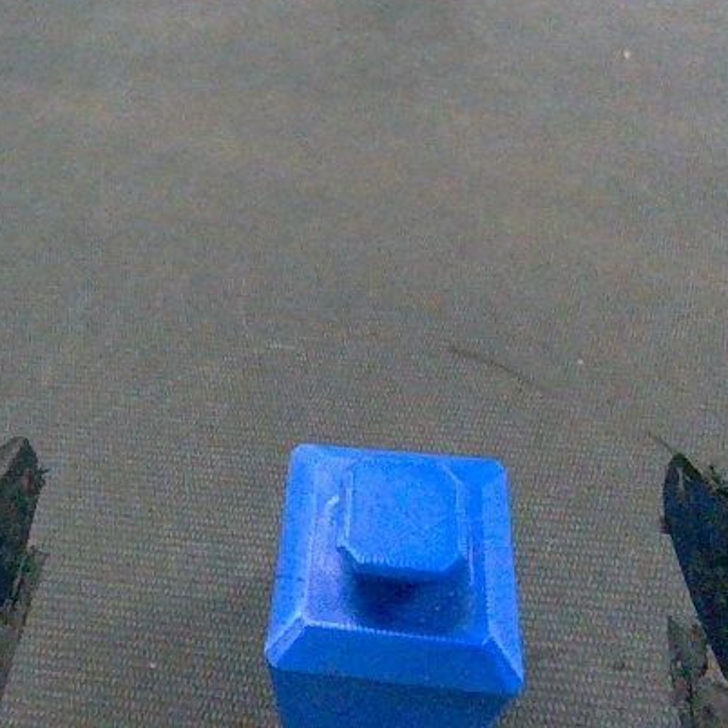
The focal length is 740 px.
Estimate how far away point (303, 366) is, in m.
0.266
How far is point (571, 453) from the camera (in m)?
0.239
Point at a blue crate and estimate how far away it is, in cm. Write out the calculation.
Position in the image: (393, 632)
Endpoints: (276, 585), (515, 585)
Apparent size = 515 - 276 = 239 px
Physical size: about 4.2 cm
Distance from the camera = focal length * physical size / apparent size = 740 * 4.2 / 239 = 13.0 cm
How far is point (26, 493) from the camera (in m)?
0.098
